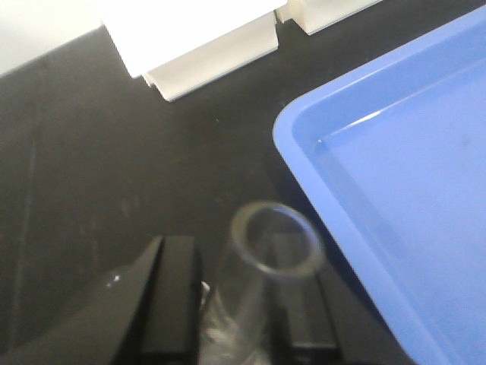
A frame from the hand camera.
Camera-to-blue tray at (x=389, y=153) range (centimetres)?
26 centimetres
